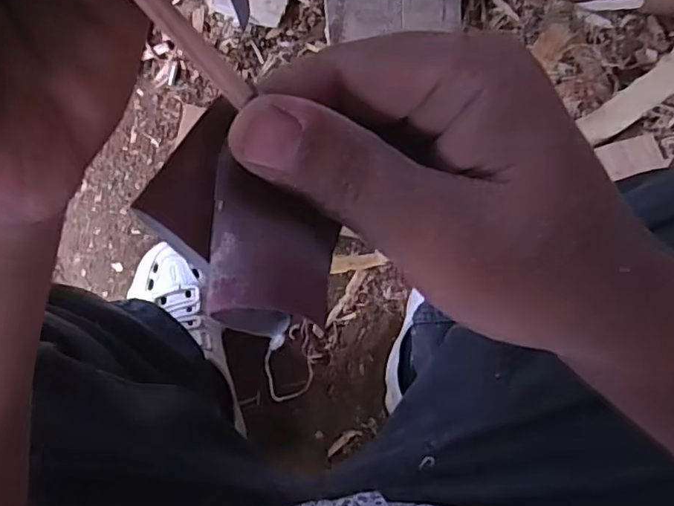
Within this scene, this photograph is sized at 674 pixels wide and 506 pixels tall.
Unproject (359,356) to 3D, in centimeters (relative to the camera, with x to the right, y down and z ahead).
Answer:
(2.5, 11.9, 71.8)

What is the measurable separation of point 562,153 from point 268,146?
0.072m

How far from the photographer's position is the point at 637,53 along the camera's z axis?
769mm

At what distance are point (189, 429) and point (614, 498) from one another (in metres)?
0.253

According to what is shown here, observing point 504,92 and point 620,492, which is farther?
point 620,492

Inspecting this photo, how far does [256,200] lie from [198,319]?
0.534 m

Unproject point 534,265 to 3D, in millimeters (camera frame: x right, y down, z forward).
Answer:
(49, 2, 151)

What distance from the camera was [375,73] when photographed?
0.142m

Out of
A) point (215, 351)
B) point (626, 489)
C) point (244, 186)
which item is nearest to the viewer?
point (244, 186)

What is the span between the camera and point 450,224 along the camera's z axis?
0.461ft

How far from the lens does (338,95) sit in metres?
0.146

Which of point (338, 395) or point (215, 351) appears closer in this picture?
point (215, 351)

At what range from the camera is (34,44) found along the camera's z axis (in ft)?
0.387

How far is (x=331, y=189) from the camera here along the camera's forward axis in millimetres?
139

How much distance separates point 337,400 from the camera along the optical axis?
71.4cm

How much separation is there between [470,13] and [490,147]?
689mm

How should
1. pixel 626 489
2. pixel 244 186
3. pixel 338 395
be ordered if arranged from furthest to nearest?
pixel 338 395 → pixel 626 489 → pixel 244 186

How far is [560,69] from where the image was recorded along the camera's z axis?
2.483ft

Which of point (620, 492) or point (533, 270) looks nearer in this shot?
point (533, 270)

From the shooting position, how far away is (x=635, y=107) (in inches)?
29.27

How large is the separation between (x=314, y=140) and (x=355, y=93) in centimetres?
1.9

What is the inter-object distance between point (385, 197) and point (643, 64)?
77.0cm

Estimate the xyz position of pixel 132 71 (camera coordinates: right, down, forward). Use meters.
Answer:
(-0.049, -0.043, 0.135)
